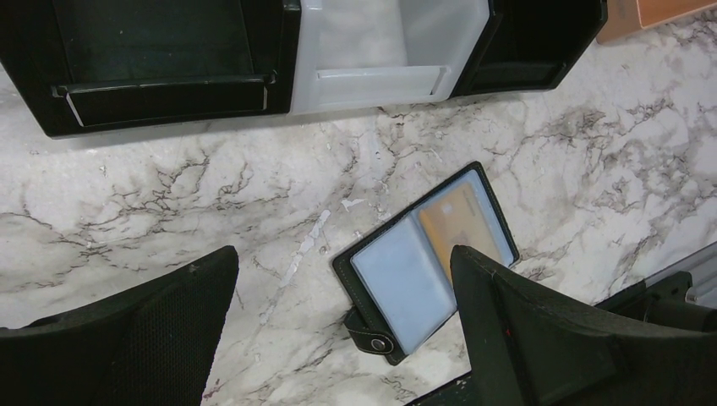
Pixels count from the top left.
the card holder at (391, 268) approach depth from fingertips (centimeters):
6.3
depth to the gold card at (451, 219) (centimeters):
30.4
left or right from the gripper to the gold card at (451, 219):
right
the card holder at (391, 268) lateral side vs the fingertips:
right
